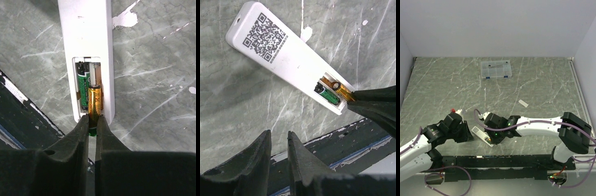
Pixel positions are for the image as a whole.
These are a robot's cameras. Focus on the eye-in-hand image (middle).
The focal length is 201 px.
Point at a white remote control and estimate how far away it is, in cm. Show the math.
Location: (285, 47)
Endpoints: (280, 77), (304, 41)
Span in the image = √((304 - 280)² + (77 - 41)²) = 43 px
Real span ≈ 3.5 cm
Distance = focal length × real span / span in the image = 201 × 3.5 / 43 = 16.4 cm
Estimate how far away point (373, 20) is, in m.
0.23
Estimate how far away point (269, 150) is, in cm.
14.4
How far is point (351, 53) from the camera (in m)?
0.23
